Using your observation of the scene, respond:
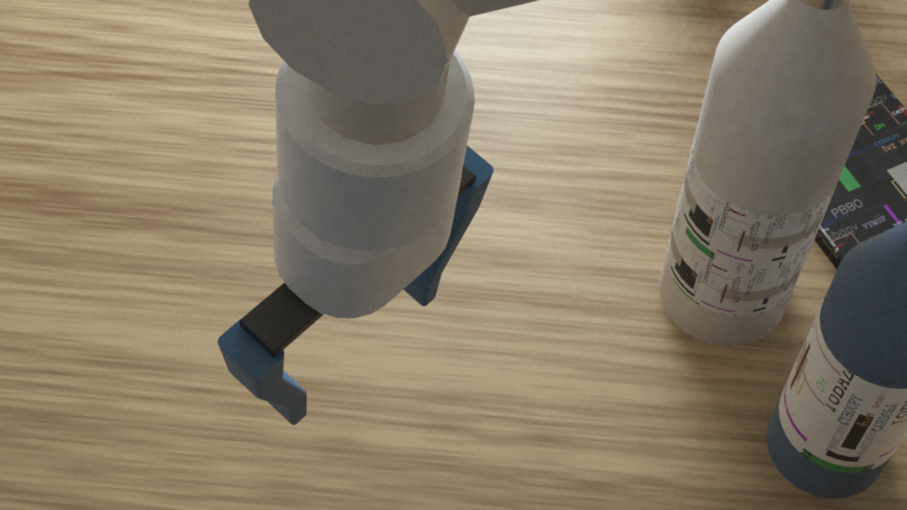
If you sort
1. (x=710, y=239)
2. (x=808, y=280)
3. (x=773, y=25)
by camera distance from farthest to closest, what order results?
(x=808, y=280) > (x=710, y=239) > (x=773, y=25)

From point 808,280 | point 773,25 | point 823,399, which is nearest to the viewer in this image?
point 773,25

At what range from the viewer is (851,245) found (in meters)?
0.941

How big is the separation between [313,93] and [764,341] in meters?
0.531

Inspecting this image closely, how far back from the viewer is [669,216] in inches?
38.23

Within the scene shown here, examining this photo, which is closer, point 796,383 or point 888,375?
point 888,375

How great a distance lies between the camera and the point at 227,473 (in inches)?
33.92

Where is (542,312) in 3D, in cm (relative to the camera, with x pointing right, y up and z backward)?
(6.1, -3.9, -92.7)

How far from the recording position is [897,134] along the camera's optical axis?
0.995 metres

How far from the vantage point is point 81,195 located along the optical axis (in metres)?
0.979

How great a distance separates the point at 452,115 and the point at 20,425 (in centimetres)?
51.6

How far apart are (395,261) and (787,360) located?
455mm

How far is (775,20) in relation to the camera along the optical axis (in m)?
0.703

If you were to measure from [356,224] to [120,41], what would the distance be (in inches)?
24.76

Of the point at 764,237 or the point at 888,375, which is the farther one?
the point at 764,237

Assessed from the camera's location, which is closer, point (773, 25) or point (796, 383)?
point (773, 25)

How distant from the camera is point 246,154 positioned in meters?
1.000

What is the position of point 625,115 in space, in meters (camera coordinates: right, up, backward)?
(0.129, 0.105, -1.021)

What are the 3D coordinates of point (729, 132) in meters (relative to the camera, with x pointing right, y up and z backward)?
(0.152, 0.068, -0.746)

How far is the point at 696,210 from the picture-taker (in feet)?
2.696

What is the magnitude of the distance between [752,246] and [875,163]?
21.9 cm

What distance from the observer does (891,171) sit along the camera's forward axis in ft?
3.203

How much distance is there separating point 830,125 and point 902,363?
0.426ft
